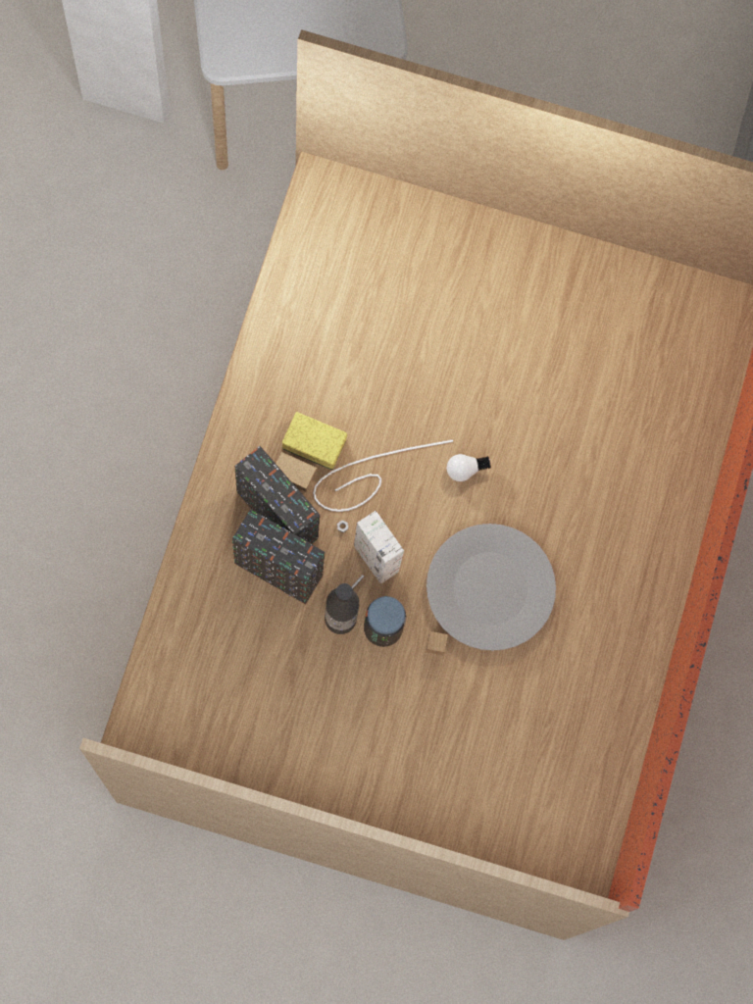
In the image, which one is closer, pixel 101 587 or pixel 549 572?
pixel 549 572

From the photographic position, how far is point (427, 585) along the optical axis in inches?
146.77

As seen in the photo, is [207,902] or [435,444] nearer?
[435,444]

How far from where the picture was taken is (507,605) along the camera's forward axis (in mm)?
3741

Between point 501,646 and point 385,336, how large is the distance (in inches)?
25.50

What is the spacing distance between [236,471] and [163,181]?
49.02 inches

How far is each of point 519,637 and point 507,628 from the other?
1.13 inches

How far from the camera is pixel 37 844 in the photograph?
166.40 inches

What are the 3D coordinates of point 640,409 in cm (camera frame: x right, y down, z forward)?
(51.0, -17.9, 385.8)

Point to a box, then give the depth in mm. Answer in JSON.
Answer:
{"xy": [377, 547], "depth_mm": 3585}

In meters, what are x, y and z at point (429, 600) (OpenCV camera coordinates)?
(0.099, 0.183, 3.721)

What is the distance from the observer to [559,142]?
11.838ft

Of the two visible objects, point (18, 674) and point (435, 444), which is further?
point (18, 674)

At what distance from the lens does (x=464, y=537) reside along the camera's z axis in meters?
3.759

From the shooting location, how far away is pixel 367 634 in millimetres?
3685

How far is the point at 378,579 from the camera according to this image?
3.735m

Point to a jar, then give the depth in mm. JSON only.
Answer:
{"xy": [384, 622], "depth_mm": 3600}

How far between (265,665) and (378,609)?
9.93 inches

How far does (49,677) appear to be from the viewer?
4.321 metres
